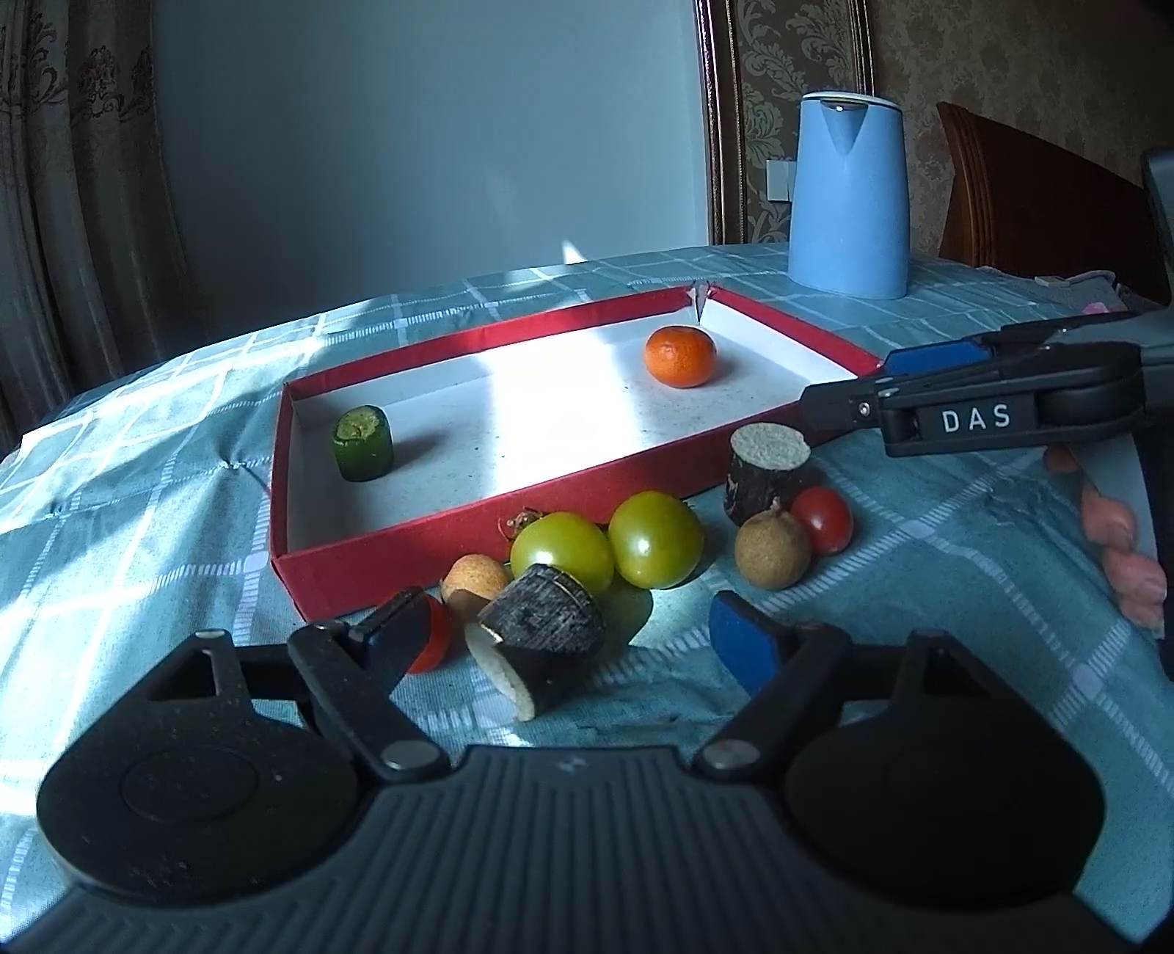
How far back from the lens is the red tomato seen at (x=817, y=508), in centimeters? 19.3 cm
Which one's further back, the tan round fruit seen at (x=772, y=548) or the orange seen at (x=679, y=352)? the orange
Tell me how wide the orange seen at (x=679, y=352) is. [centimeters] 4.4 cm
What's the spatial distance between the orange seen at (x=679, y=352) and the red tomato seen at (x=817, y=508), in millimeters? 148 mm
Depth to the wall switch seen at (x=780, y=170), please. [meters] 0.953 m
